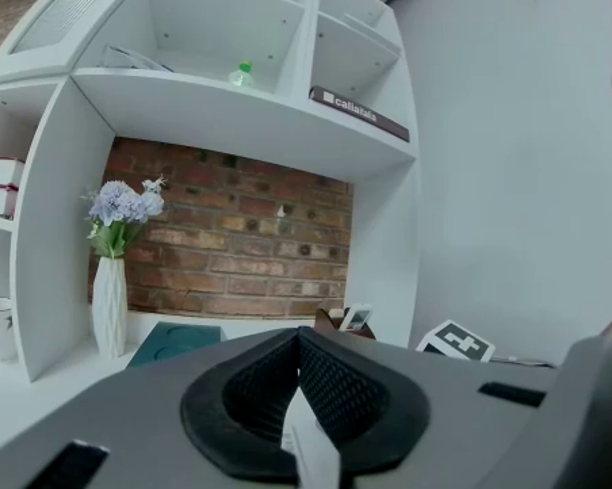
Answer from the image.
At what distance from the camera does the spot at pixel (x=368, y=251) appear? I need it in centimeters. Roughly is fine.
Answer: 55cm
Range to the spot at pixel (x=285, y=314)? I need it in centimeters. Roughly is fine.
Answer: 62cm
The spot at pixel (x=367, y=245) and the spot at pixel (x=436, y=291): how much farther off is the second one? I need it in centimeters. Roughly is fine.
Answer: 10cm
